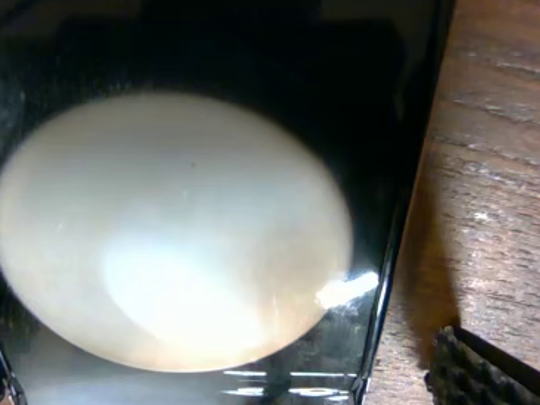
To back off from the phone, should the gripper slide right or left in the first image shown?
Right
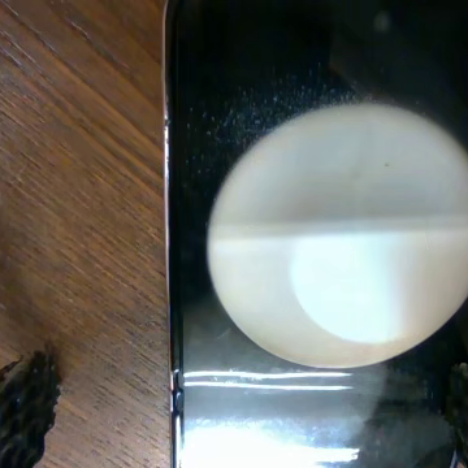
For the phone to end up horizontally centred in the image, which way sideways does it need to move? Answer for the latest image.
Left
